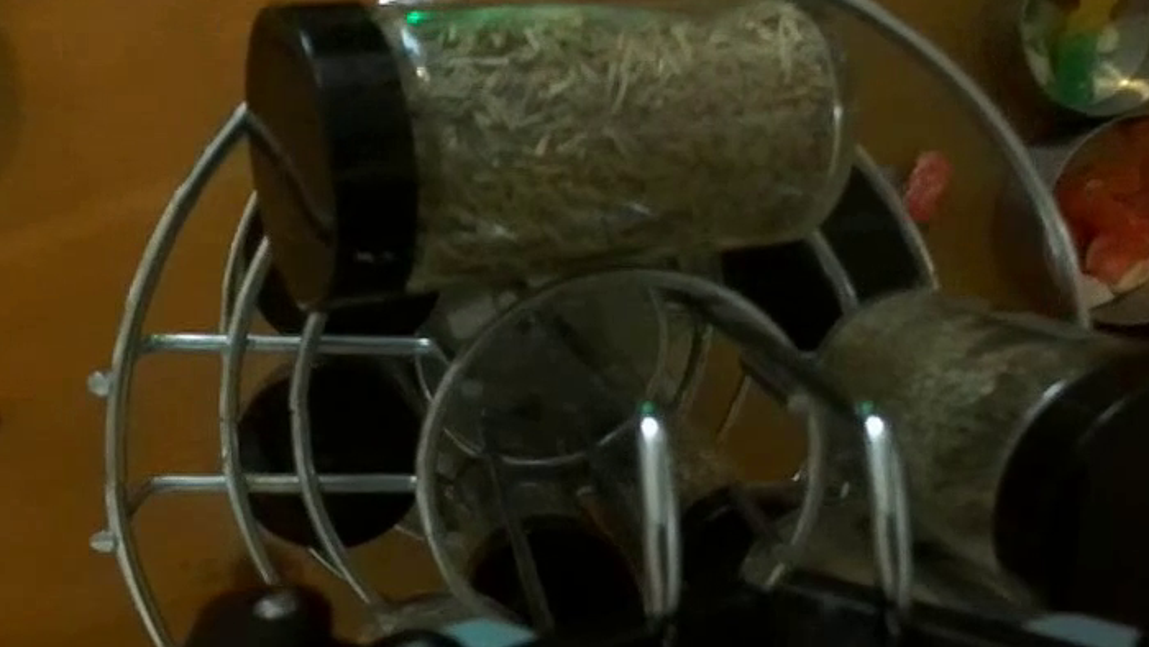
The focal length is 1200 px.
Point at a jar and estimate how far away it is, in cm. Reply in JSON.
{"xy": [498, 140], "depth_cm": 17.8}
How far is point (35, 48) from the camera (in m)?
0.39
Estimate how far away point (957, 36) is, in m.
0.42
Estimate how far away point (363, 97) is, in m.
0.17
